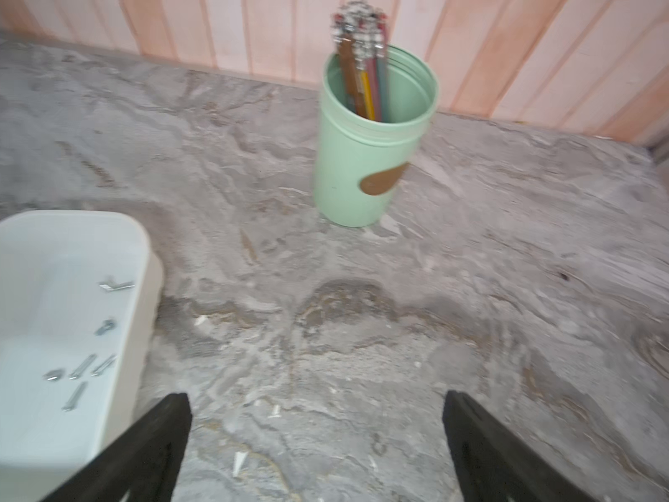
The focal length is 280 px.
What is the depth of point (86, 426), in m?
0.264
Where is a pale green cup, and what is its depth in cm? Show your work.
Pixel: (364, 147)
Edge pixels: (319, 132), (419, 140)
Apparent size = sqrt((419 - 319)^2 + (140 - 132)^2) = 100 px
Real size: about 9.6 cm
Distance = focal length * real size / apparent size = 280 * 9.6 / 100 = 26.9 cm
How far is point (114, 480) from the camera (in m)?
0.062
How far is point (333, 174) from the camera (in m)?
0.304
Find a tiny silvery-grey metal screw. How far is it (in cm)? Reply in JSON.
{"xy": [72, 403], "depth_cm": 27.0}
